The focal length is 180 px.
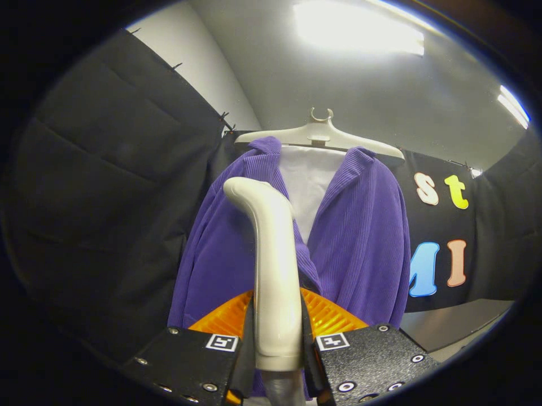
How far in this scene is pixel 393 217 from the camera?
24.6cm

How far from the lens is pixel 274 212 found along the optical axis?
15.1cm

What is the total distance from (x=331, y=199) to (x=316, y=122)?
0.832ft

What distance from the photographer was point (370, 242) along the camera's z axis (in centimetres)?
23.3

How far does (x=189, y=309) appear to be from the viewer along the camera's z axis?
0.736ft

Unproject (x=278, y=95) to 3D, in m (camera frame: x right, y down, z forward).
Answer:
(0.092, -1.737, 2.187)

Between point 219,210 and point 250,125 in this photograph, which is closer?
point 219,210

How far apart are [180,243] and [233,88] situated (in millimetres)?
2192

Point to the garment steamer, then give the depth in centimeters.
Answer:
(271, 254), 12.5 centimeters

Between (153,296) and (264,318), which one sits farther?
(153,296)

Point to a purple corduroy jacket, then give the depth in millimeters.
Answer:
(355, 243), 232 millimeters

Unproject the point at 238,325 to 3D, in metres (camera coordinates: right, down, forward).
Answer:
(-0.020, 0.081, 0.083)

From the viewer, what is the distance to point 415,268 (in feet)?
1.91

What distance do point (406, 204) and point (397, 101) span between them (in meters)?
2.01

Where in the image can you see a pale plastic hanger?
(320,135)

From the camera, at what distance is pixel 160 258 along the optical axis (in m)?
0.65

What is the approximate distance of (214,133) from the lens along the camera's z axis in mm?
1107

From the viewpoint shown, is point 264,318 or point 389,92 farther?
point 389,92

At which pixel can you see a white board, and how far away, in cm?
[308,186], 30.5 cm

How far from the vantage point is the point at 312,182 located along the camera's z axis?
1.009 ft

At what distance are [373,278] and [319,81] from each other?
8.105 feet
